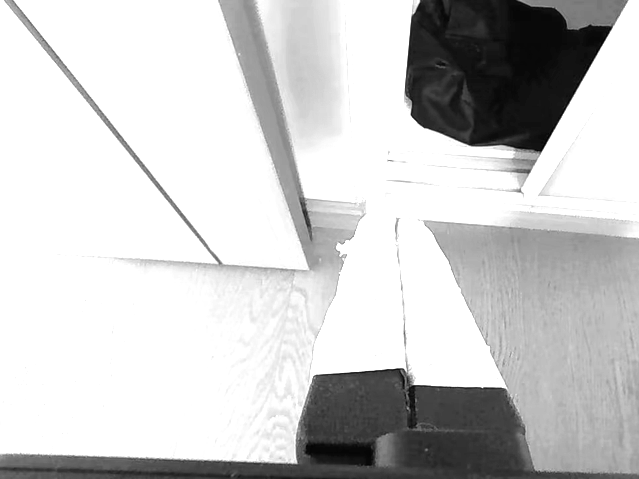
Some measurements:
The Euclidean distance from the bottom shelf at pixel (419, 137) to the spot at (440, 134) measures 3.8 centimetres.
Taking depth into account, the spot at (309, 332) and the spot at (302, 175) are 26.4 centimetres apart.
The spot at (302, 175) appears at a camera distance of 69.7 centimetres.
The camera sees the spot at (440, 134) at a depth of 76.7 centimetres.
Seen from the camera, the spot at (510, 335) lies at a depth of 69.9 centimetres.
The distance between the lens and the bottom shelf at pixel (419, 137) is 78.5 centimetres.
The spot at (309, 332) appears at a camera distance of 73.4 centimetres.
